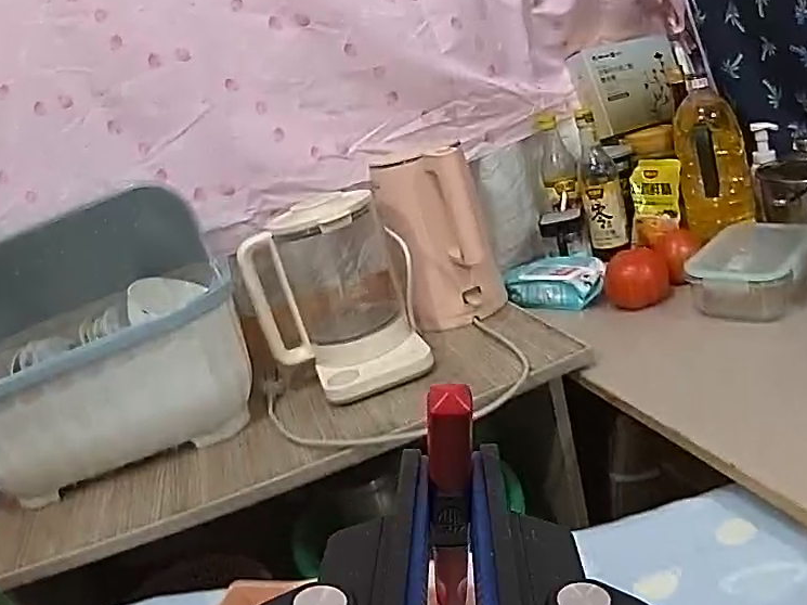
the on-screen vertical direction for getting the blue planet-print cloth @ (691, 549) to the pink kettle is up
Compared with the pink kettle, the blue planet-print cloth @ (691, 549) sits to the right in the photo.
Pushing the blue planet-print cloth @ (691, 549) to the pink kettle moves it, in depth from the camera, farther
